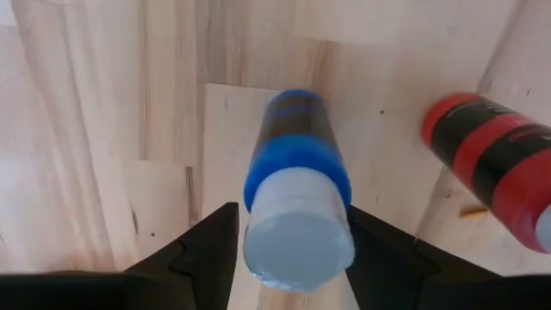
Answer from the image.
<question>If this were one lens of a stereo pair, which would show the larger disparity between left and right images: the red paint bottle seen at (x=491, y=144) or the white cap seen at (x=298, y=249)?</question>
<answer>the white cap</answer>
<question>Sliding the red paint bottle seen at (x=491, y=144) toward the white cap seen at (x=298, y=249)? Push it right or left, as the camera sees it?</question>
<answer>left</answer>
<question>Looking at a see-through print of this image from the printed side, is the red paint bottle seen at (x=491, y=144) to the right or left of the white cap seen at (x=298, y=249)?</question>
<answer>right</answer>
